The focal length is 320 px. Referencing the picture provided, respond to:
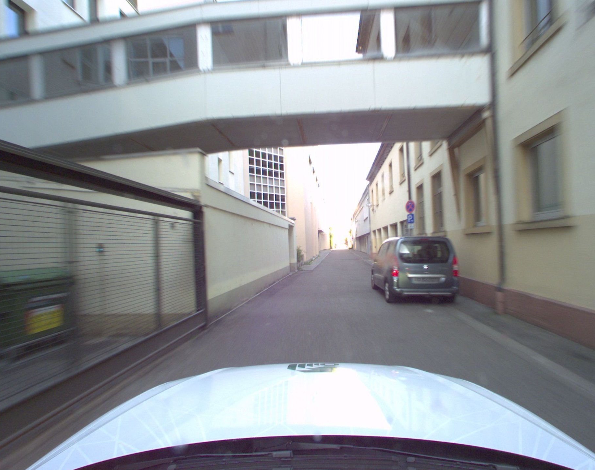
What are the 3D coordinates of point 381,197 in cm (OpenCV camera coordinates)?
(660, -287, 2445)

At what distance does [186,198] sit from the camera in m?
6.31

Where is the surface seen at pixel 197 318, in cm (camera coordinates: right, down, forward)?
(-180, 151, 578)

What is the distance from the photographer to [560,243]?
15.8ft

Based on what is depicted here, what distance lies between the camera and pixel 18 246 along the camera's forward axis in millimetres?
6814

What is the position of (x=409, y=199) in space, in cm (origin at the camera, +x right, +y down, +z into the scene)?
(504, -157, 1393)

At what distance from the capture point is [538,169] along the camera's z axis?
230 inches

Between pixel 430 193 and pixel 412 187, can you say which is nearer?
pixel 430 193

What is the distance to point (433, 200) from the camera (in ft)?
37.3

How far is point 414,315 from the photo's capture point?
6.64 m

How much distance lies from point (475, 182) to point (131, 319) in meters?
8.91

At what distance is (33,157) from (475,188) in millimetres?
9033

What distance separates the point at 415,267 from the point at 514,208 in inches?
102

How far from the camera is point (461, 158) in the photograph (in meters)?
8.72

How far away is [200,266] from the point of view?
6.09 m

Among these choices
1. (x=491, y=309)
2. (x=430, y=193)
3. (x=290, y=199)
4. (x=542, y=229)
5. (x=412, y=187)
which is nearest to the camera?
(x=542, y=229)

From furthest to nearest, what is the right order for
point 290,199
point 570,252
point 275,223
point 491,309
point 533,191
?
point 290,199 > point 275,223 > point 491,309 > point 533,191 > point 570,252

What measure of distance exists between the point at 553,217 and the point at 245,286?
7049 mm

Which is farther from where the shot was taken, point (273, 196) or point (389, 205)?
point (273, 196)

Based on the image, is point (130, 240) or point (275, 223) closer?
point (130, 240)

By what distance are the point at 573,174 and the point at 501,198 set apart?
2.05 m

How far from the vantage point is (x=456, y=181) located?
891cm

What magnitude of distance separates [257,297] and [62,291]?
4729 millimetres
